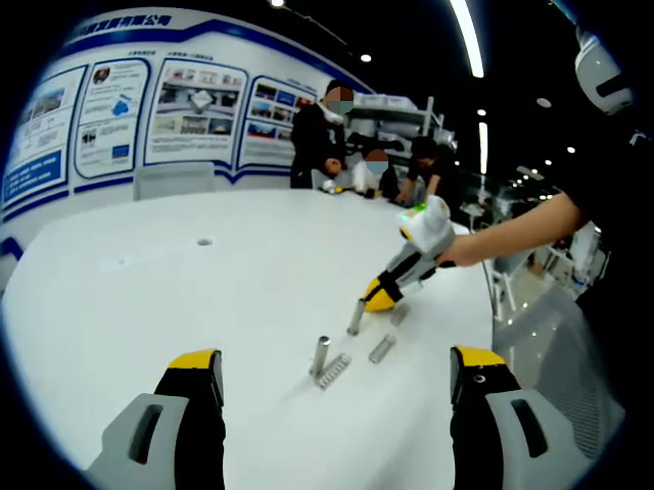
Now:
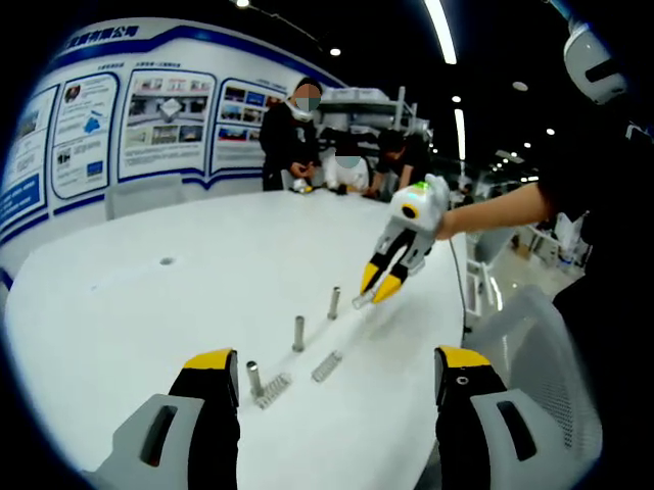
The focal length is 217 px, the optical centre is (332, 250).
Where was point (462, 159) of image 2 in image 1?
[483, 173]
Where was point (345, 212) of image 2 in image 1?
[373, 216]
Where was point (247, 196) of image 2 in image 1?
[276, 191]
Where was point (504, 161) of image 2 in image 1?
[524, 178]
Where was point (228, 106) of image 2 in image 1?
[258, 103]
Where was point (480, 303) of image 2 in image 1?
[502, 310]
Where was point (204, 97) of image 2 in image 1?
[236, 92]
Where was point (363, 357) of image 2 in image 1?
[408, 345]
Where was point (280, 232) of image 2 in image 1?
[316, 226]
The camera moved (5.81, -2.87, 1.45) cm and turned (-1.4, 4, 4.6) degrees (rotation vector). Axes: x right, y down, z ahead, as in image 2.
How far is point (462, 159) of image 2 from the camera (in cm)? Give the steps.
Match in image 1: (483, 173)
Lens distortion: too large to triangulate
Depth: about 411.8 cm
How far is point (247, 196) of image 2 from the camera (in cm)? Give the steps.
Match in image 1: (276, 191)
Lens distortion: small
Corrected for the turn = (276, 191) rotated by (1.4, -4, -4.6) degrees = (254, 189)
Shift in x = 254 - 247 = 7 px, too small to triangulate
Depth: about 111.6 cm
